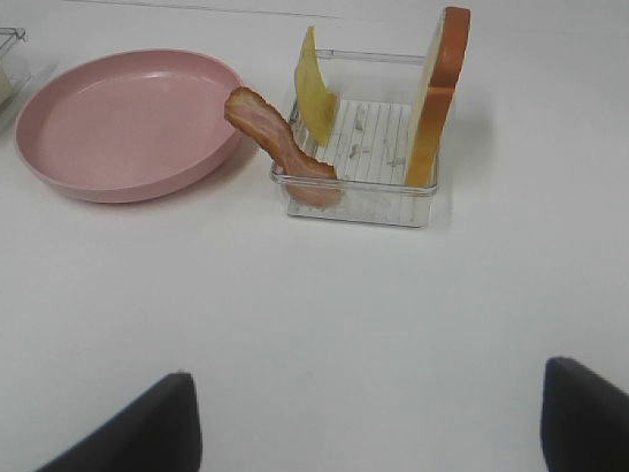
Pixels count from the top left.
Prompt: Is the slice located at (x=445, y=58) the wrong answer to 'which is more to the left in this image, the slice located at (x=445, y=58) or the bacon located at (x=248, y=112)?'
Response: Yes

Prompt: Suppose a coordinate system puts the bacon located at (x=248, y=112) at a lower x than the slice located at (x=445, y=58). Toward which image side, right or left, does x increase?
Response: Right

